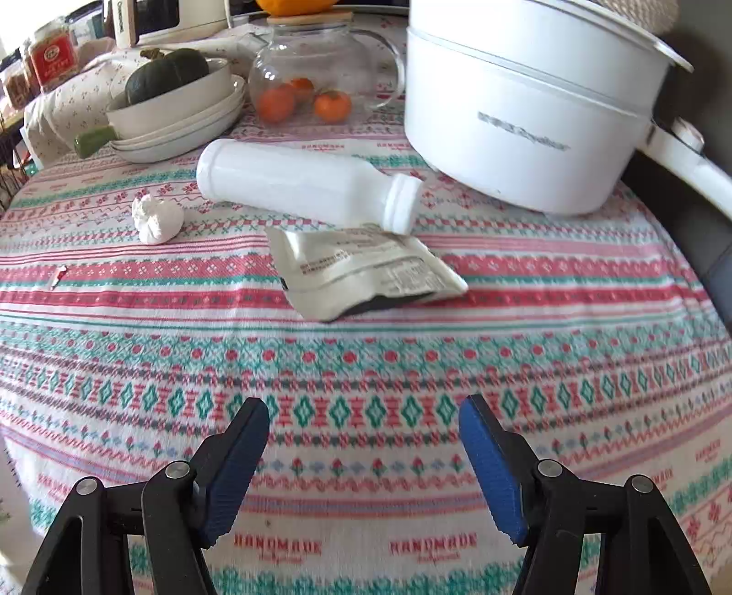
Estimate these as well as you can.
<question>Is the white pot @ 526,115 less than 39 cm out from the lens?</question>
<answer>yep</answer>
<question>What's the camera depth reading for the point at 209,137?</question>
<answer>30.0 cm</answer>
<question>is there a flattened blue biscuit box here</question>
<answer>nope</answer>
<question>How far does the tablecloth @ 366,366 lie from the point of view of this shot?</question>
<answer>17.9 cm</answer>
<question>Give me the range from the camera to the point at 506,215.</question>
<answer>25.1 cm</answer>
